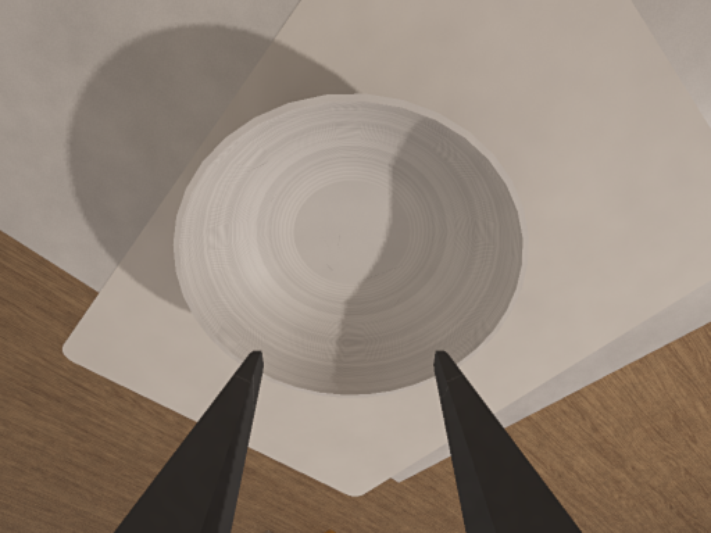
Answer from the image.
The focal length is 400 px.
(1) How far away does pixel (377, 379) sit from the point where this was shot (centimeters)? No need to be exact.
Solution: 27 centimeters.
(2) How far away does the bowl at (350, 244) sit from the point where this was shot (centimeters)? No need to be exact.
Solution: 26 centimeters.
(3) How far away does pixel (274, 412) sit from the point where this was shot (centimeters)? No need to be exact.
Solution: 35 centimeters.
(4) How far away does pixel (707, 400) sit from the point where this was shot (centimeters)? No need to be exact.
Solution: 174 centimeters.
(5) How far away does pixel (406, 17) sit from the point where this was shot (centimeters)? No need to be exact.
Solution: 20 centimeters.
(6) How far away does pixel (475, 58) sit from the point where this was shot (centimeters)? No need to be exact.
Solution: 21 centimeters.
